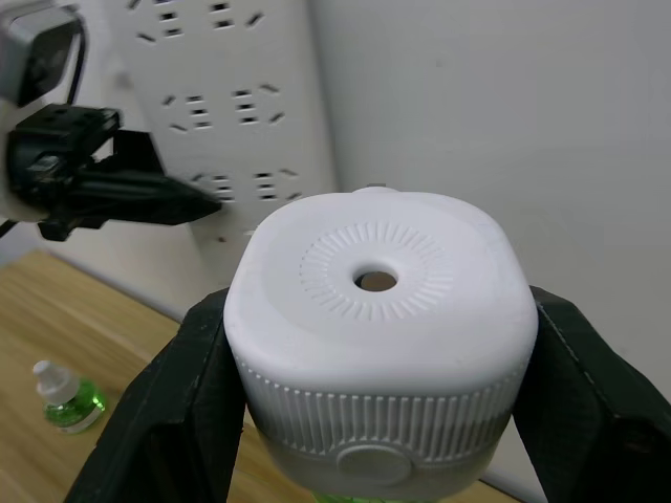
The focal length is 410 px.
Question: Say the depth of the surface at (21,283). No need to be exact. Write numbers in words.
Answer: Twenty inches

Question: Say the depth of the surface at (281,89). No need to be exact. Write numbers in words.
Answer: Seven inches

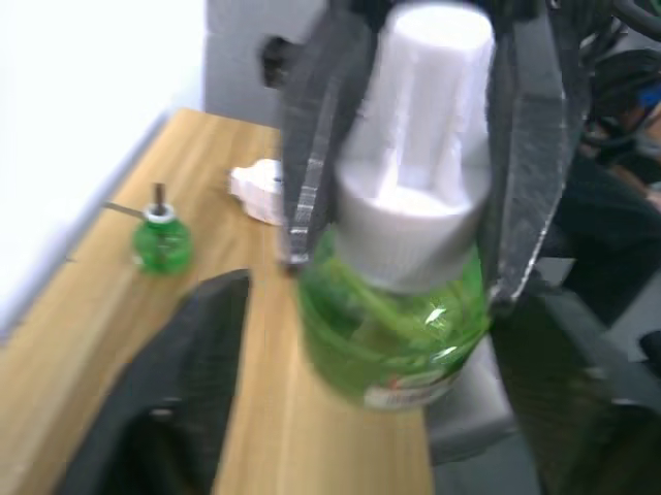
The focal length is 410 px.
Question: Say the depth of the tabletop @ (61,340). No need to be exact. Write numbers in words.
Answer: Eleven inches

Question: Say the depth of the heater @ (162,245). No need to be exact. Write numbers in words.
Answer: Thirteen inches

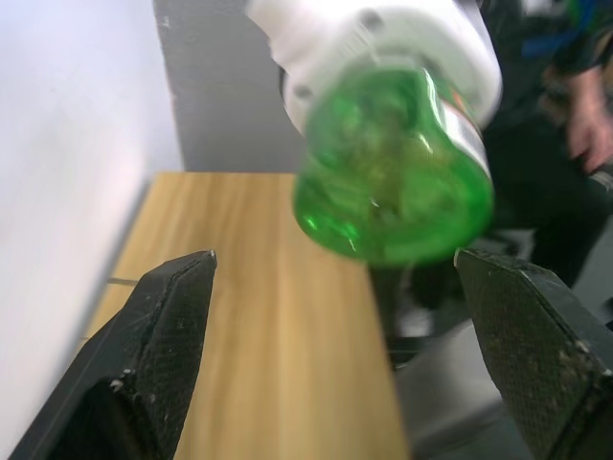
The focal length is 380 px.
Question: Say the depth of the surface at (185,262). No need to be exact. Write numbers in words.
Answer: Three inches

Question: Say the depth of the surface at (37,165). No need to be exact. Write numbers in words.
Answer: Twelve inches

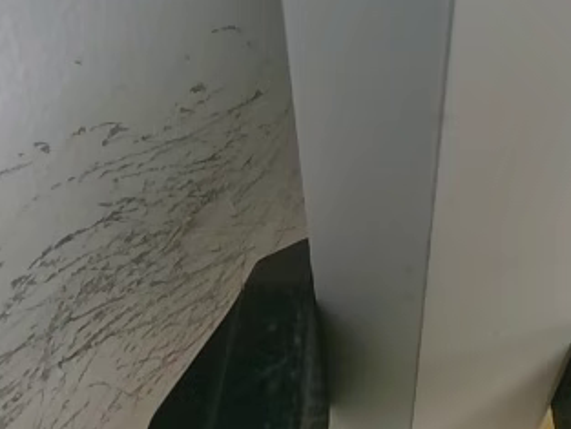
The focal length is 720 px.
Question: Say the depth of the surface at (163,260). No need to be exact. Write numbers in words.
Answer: Four inches

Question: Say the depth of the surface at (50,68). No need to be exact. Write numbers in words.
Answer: Three inches

